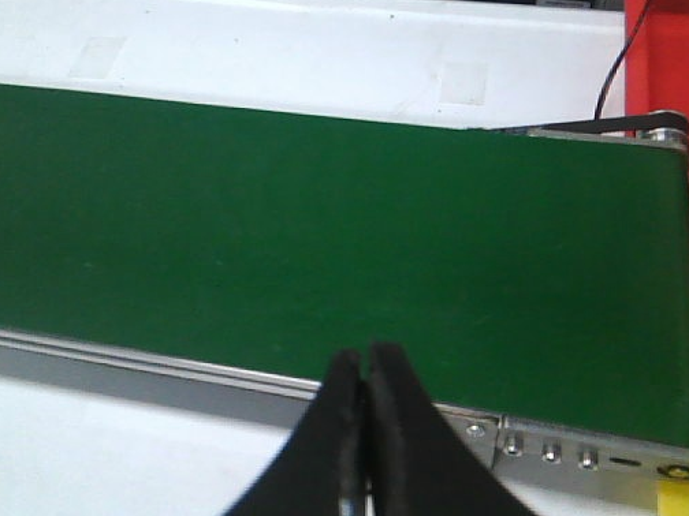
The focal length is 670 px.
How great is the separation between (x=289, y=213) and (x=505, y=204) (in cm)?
10.4

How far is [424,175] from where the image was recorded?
332 mm

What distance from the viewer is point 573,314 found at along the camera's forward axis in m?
0.28

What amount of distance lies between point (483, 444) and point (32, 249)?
0.23m

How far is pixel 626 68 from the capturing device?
410mm

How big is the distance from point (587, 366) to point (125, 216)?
22.6cm

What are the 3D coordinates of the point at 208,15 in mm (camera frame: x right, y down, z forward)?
(-107, -192, 526)

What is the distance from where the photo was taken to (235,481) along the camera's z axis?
0.34 metres

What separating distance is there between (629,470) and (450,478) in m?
0.23

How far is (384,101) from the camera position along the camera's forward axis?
1.505ft

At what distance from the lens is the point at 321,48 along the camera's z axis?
49.3 centimetres

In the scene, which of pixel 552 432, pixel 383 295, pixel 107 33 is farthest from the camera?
pixel 107 33

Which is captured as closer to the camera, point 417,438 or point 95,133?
point 417,438

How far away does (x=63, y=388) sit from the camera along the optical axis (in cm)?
37.1

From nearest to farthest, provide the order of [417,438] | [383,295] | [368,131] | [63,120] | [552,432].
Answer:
[417,438]
[552,432]
[383,295]
[368,131]
[63,120]

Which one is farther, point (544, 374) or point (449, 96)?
point (449, 96)

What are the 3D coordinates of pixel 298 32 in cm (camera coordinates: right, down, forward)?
(-3.5, -17.2, 50.5)

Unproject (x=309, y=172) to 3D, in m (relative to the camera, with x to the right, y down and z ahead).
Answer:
(-0.018, -0.043, 0.340)

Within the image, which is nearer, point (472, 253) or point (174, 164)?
point (472, 253)

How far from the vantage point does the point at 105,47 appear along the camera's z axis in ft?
1.70

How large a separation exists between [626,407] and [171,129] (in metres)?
0.26

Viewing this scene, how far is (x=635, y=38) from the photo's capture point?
1.382 ft
